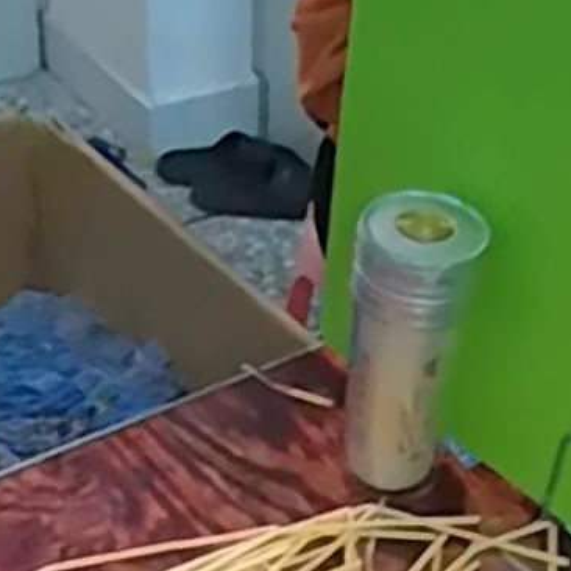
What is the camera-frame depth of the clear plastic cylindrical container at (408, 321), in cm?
68.7
